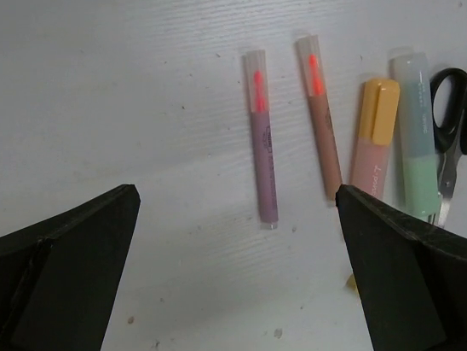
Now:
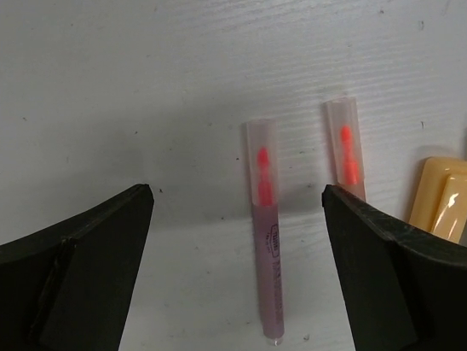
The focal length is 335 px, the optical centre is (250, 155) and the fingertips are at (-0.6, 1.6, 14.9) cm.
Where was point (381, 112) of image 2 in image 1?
[334, 48]
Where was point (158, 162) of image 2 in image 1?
[180, 84]
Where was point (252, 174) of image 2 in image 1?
[250, 91]
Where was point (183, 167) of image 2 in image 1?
[199, 88]
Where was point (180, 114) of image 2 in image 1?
[197, 49]
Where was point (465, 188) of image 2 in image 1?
[392, 96]
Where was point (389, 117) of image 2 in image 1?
[339, 52]
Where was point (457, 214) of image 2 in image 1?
[389, 113]
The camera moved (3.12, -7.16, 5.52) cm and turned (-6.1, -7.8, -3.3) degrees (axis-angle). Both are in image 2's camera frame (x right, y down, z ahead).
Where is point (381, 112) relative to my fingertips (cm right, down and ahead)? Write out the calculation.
Same point in image 1: (334, 48)
Lens distortion: small
Corrected for the turn = (334, 48) rotated by (6.1, 7.8, 3.3) degrees = (397, 8)
Parallax in y = 8 − 112 = -104 px
Pixels from centre = 8 − 155 = -147 px
Depth = (focal length × move down − pixels from centre × move ahead) ÷ parallax = (335 × (-7.16) − (-147) × 5.52) ÷ (-104) = (-2398.6 − (-811.44)) ÷ (-104) = -1587.16 ÷ (-104) = 15.3 cm
Right of the camera = (x − centre x) × depth ÷ focal length = (381 − 250) × 15.3 ÷ 335 = 6.0 cm
Down from the camera = (y − centre y) × depth ÷ focal length = (112 − 155) × 15.3 ÷ 335 = -2.0 cm
Offset = (right, down, depth) − fingertips = (6.0, -2.0, 15.3) − (-0.6, 1.6, 14.9) = (6.6, -3.6, 0.4) cm
Would closing now pinch that exact spot? no
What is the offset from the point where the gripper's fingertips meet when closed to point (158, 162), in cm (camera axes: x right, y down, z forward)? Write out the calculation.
Same point in image 1: (180, 84)
Lens distortion: small
Corrected for the turn = (180, 84) rotated by (6.1, 7.8, 3.3) degrees = (230, 45)
Parallax in y = 45 − 162 = -117 px
Pixels from centre = 45 − 155 = -110 px
Depth = (focal length × move down − pixels from centre × move ahead) ÷ parallax = (335 × (-7.16) − (-110) × 5.52) ÷ (-117) = (-2398.6 − (-607.2)) ÷ (-117) = -1791.4 ÷ (-117) = 15.3 cm
Right of the camera = (x − centre x) × depth ÷ focal length = (158 − 250) × 15.3 ÷ 335 = -4.2 cm
Down from the camera = (y − centre y) × depth ÷ focal length = (162 − 155) × 15.3 ÷ 335 = 0.3 cm
Offset = (right, down, depth) − fingertips = (-4.2, 0.3, 15.3) − (-0.6, 1.6, 14.9) = (-3.6, -1.3, 0.4) cm
Would closing now pinch that exact spot? maybe
